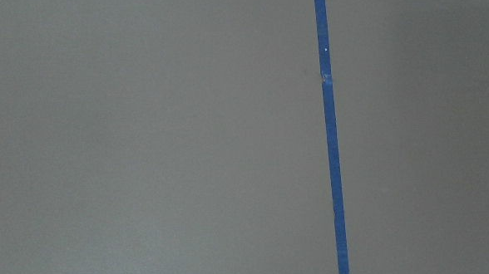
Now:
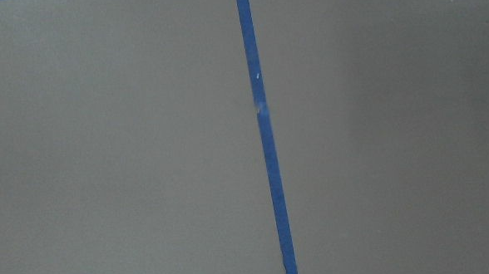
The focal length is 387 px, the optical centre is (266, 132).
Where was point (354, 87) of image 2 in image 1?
[408, 66]
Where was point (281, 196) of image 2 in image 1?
[336, 153]
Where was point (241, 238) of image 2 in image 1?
[300, 186]
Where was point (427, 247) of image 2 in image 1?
[455, 204]
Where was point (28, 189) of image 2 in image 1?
[122, 131]
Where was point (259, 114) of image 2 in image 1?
[324, 83]
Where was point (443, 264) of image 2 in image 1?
[466, 220]
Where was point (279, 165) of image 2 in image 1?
[337, 128]
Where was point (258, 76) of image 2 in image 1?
[326, 49]
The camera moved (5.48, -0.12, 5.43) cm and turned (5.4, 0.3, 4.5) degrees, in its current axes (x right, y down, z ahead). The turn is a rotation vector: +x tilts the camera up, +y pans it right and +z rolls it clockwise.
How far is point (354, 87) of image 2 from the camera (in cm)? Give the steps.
Same point in image 1: (408, 66)
Lens distortion: small
Corrected for the turn = (408, 66) rotated by (-5.4, -0.3, -4.5) degrees = (400, 92)
Disparity in x = 400 - 354 = 46 px
Pixels from centre = 400 - 266 = 134 px
Depth = (focal length · move right - pixels from centre · move ahead) / disparity = (387 · 5.48 - 134 · 5.43) / 46 = (2120.76 - 727.62) / 46 = 1393.14 / 46 = 30.3 cm
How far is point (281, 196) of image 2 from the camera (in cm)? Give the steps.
Same point in image 1: (336, 153)
Lens distortion: small
Corrected for the turn = (336, 153) rotated by (-5.4, -0.3, -4.5) degrees = (337, 184)
Disparity in x = 337 - 281 = 56 px
Pixels from centre = 337 - 266 = 71 px
Depth = (focal length · move right - pixels from centre · move ahead) / disparity = (387 · 5.48 - 71 · 5.43) / 56 = (2120.76 - 385.53) / 56 = 1735.23 / 56 = 31.0 cm
